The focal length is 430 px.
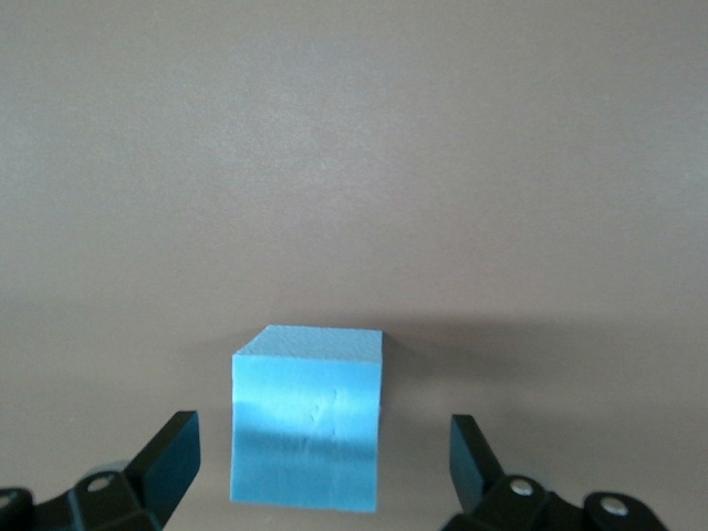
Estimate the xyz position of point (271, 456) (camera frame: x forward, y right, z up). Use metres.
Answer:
(0.161, -0.032, -0.072)

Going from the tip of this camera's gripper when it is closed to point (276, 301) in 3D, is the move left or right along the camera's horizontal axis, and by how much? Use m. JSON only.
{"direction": "left", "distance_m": 0.031}

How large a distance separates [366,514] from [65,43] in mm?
293

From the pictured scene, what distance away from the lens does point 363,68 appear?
211 mm

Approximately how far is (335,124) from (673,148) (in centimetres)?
16.4

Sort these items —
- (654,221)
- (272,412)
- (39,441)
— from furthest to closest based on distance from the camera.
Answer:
(39,441)
(654,221)
(272,412)

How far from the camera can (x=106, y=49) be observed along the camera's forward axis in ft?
0.717

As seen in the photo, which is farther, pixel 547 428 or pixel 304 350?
pixel 547 428

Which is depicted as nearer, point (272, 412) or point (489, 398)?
point (272, 412)

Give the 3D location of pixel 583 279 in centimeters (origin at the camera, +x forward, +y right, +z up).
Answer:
(21.1, 11.2, -0.6)

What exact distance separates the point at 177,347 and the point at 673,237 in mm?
257

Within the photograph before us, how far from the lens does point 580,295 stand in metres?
0.212

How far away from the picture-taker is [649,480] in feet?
0.705

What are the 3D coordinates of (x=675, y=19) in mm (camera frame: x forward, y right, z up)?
(201, 150, 117)

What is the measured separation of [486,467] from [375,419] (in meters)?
0.053

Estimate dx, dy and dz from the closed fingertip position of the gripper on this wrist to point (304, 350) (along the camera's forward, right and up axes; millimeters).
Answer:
(10, -10, 26)

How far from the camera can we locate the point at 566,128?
20.7 centimetres

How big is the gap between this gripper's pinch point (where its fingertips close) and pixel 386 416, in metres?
0.066

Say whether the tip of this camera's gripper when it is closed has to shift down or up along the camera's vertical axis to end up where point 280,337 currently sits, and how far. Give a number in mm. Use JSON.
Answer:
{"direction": "up", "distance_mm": 28}

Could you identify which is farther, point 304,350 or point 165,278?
point 165,278

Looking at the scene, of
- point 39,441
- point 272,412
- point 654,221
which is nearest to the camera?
point 272,412

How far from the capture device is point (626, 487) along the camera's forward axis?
21.6 cm

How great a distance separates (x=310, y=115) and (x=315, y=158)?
22 millimetres

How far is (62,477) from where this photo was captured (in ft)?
0.771

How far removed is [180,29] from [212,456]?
22.4 cm

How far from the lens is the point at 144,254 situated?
0.736 ft

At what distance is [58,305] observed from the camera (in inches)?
9.02
